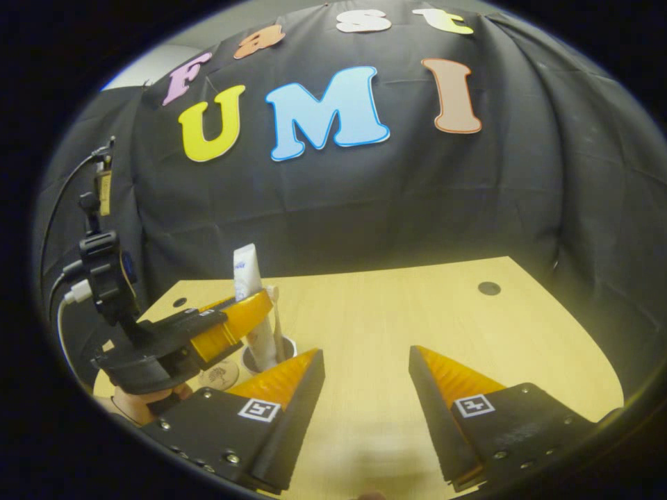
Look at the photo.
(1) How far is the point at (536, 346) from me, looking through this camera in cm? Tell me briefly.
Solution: Estimated at 21.4 centimetres.
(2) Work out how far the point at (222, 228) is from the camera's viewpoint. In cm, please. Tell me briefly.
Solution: Approximately 74.3 centimetres.
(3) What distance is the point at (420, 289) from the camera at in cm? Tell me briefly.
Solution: The camera is 47.1 centimetres from the point at (420, 289).
